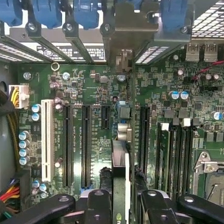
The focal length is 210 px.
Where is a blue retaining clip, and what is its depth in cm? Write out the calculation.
Position in the image: (45, 7)
Opposite edges: (34, 13), (59, 8)
Apparent size = sqrt((59 - 34)^2 + (13 - 8)^2) = 25 px
True size: about 1.2 cm
Depth = focal length * true size / apparent size = 210 * 1.2 / 25 = 10.1 cm
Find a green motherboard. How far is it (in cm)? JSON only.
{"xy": [98, 86], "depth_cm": 22.1}
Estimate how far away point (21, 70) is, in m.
0.219
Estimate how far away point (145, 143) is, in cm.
22.4
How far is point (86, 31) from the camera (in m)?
0.110
